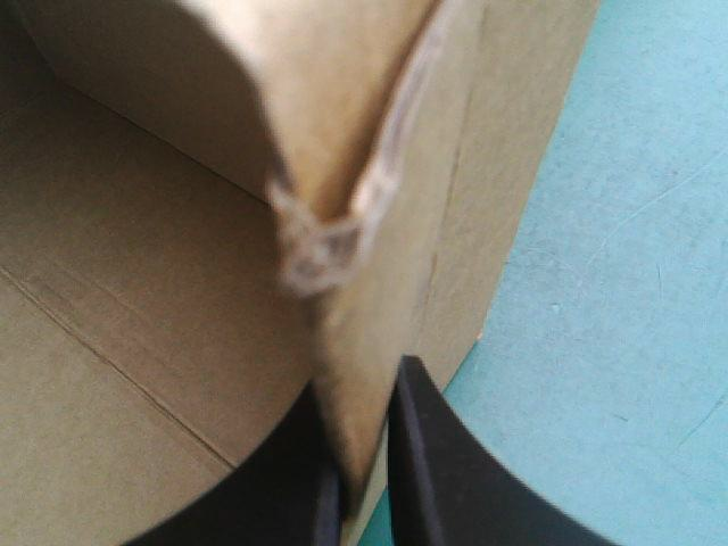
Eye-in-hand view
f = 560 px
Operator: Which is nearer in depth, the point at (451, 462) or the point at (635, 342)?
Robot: The point at (451, 462) is closest.
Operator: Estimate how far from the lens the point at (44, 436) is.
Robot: Roughly 21.4cm.
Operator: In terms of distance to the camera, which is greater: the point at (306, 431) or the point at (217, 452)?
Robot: Probably the point at (217, 452).
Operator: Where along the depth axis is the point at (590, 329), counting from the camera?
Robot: Roughly 23.6cm.
